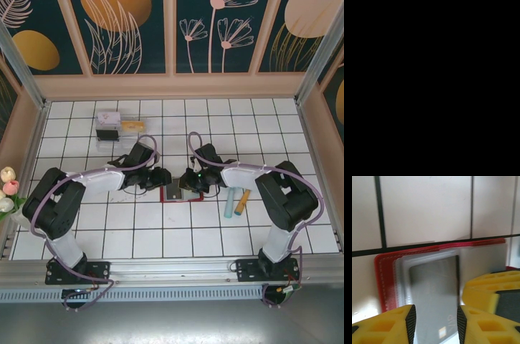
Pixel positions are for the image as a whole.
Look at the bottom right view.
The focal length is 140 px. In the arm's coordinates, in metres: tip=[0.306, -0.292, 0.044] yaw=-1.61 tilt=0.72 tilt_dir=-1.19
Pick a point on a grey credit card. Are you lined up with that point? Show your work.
Grey credit card: at (435, 292)
Spot straight below the gripper: (415, 297)
Error right in the image ≈ 0.020 m
Error up in the image ≈ -0.001 m
Image right, in the arm's axes = (cos(yaw), sin(yaw)) = (cos(-1.61), sin(-1.61)) = (-0.039, -0.999)
Image up, in the arm's axes = (-sin(yaw), cos(yaw)) = (0.999, -0.039)
Move = error right × image right + error up × image up = 0.020 × (-0.039, -0.999) + (-0.001) × (0.999, -0.039) = (-0.002, -0.020) m
Target = tip + move = (0.306, -0.292) + (-0.002, -0.020) = (0.304, -0.312) m
Distance to move = √((-0.002)² + (-0.020)²) = 0.02010 m
Lined up (within 0.02 m)? 0.02010 ≥ 0.02, so no
